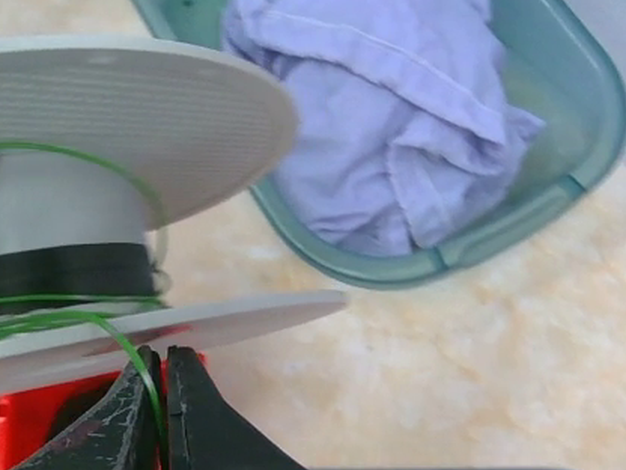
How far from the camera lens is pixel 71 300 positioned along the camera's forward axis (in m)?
0.177

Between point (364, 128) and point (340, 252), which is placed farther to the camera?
point (364, 128)

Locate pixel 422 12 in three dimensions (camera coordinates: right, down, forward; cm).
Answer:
(6.9, -14.6, 45.9)

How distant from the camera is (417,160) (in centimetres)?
46.0

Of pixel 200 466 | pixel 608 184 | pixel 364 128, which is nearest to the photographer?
pixel 200 466

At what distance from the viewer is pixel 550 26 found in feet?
1.590

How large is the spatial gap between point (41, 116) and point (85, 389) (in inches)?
11.03

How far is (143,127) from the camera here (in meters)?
0.182

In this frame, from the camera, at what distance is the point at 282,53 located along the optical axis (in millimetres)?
469

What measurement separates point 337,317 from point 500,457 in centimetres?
13.8

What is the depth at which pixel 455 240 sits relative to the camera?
40.8cm

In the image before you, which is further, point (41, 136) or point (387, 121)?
point (387, 121)

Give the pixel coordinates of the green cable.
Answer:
[77,315]

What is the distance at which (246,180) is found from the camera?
25.1 cm

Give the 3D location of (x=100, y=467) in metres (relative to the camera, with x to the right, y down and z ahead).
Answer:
(-0.025, 0.028, 0.073)

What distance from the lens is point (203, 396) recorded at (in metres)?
0.104

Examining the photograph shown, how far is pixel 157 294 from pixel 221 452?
133 millimetres

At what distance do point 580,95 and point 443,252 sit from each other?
0.162 m
